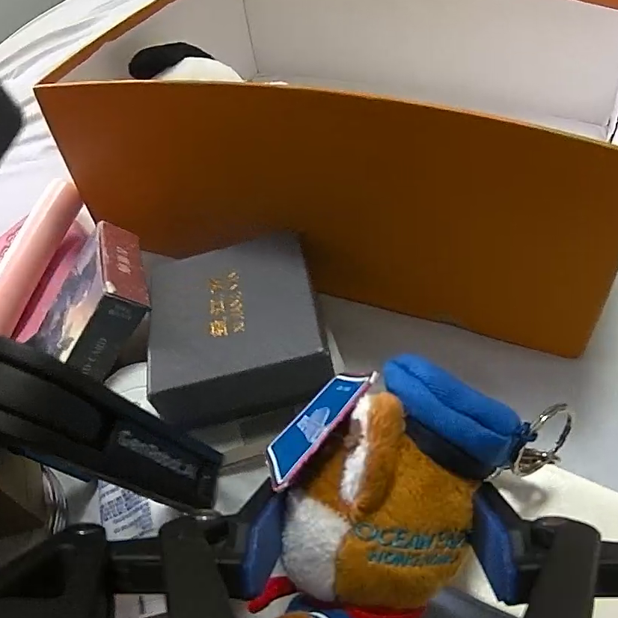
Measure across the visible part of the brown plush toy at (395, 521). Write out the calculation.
Actual size: about 4.2 cm
Edges: (303, 470), (463, 560)
Apparent size = sqrt((463 - 303)^2 + (560 - 470)^2) = 184 px
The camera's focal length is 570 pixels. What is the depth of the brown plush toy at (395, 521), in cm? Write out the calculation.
Distance = focal length * actual size / apparent size = 570 * 4.2 / 184 = 13.0 cm
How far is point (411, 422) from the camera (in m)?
0.13
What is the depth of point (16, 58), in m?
0.55
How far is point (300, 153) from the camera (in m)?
0.22
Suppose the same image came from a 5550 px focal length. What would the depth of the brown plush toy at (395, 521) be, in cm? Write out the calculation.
Distance = focal length * actual size / apparent size = 5550 * 4.2 / 184 = 126.7 cm
